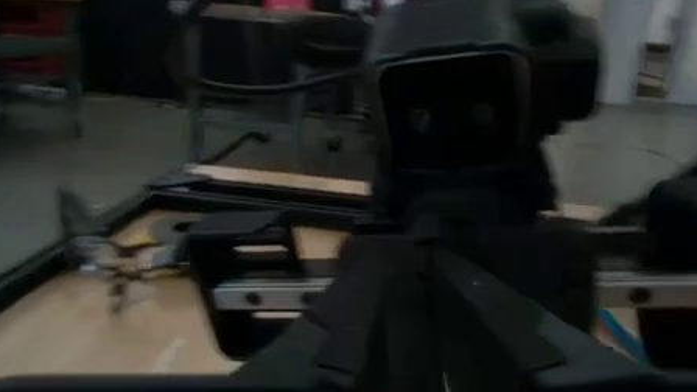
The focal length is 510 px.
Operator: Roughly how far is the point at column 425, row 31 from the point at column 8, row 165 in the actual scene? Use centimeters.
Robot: 347.4 cm
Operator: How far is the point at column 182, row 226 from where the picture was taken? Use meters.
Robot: 0.484 m
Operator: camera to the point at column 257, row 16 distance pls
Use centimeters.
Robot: 261.0 cm
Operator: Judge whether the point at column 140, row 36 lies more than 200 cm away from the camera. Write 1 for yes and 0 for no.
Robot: 1
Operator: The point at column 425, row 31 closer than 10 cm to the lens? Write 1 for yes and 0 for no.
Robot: 0
